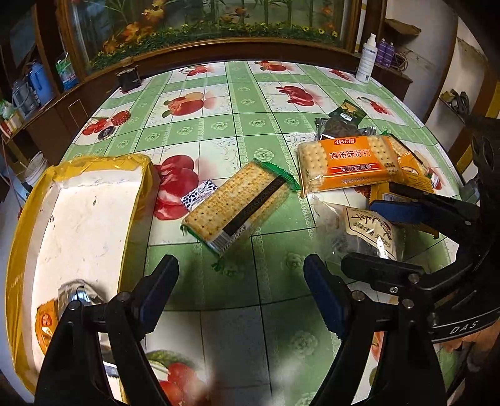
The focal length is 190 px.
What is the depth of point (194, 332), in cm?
12.0
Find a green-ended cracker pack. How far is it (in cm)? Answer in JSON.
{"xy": [237, 205], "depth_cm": 15.6}
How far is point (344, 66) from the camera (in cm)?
93.9
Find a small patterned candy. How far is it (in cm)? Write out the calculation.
Pixel: (200, 194)
Edge pixels: (184, 206), (214, 183)
Apparent size = sqrt((214 - 184)**2 + (206 - 183)**2) = 38 px
Physical size ~ 3.4 cm
Distance from the camera = focal length * physical size / apparent size = 190 * 3.4 / 38 = 17.0 cm
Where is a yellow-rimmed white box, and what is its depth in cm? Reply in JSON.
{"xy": [78, 225], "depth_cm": 16.5}
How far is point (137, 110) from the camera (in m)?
0.30
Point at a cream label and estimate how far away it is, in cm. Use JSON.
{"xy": [371, 231], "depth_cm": 11.6}
